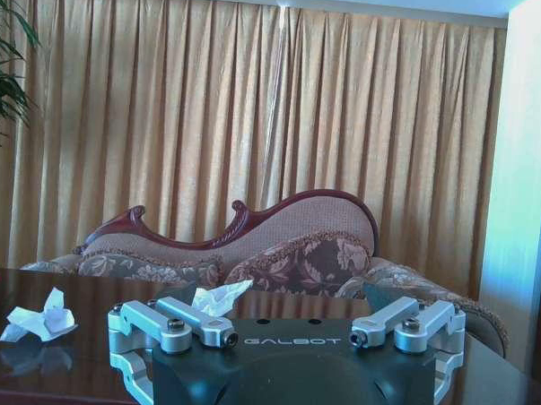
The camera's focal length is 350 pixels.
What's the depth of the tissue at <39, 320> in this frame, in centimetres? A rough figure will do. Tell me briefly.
The range from the camera to the tissue at <39, 320> is 46 cm.
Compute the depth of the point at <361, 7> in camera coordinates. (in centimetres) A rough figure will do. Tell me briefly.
The distance between the lens and the point at <361, 7> is 245 cm.
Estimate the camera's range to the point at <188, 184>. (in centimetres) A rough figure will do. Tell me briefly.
Measured from the camera, the point at <188, 184> is 247 cm away.
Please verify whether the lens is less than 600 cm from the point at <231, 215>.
Yes
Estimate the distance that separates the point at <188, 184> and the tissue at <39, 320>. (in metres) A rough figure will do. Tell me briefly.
A string stretched from the point at <188, 184> to the tissue at <39, 320> would measure 2.05 m.
